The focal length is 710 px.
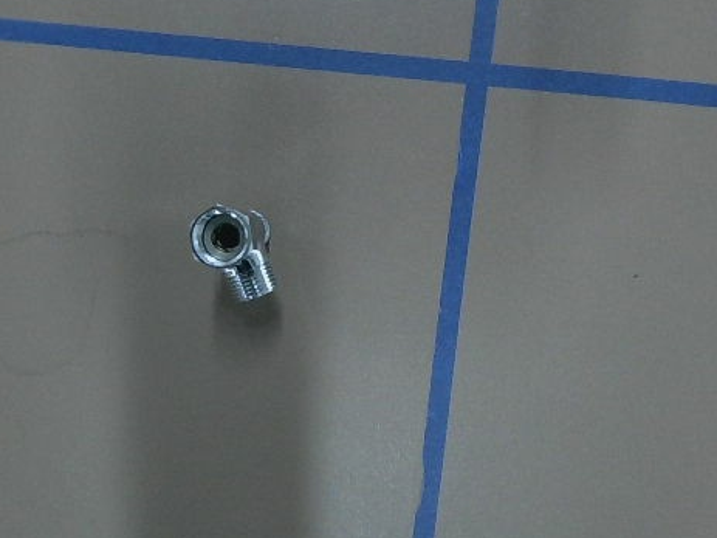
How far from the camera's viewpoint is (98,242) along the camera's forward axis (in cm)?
33.6

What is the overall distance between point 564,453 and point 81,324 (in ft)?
0.774

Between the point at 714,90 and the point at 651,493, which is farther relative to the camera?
the point at 651,493

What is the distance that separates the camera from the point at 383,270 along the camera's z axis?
0.332 metres

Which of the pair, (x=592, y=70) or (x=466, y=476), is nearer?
(x=592, y=70)

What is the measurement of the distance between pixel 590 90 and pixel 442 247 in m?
0.096

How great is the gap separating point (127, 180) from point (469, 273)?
0.166 meters

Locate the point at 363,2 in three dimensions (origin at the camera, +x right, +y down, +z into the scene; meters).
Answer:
(0.002, -0.121, 0.320)

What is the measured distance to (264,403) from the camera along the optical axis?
1.119 feet

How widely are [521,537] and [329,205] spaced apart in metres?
0.181

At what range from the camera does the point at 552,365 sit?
333mm

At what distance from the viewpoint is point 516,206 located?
1.071ft

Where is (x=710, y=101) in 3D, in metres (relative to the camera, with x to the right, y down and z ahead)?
(0.156, -0.074, 0.317)

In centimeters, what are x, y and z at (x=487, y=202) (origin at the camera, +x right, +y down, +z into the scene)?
(5.9, -3.1, 32.7)

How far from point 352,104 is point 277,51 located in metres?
0.042

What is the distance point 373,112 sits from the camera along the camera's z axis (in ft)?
1.066

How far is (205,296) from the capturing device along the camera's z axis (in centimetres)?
33.7

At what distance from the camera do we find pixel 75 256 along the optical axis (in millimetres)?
338

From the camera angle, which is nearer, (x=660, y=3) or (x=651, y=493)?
(x=660, y=3)

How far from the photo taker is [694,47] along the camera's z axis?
0.316m

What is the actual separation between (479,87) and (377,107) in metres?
0.047
